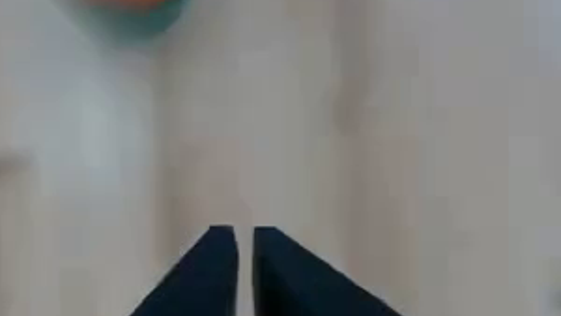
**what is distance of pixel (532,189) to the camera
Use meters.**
Roughly 0.394 m from the viewpoint.

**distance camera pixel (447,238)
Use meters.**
Looks like 0.381 m.

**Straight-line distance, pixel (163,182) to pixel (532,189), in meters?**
That's roughly 0.223 m.

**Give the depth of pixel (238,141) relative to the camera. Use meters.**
Depth: 0.356 m.

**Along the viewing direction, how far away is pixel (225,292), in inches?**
The depth is 3.1 in.

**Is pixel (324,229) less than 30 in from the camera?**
yes

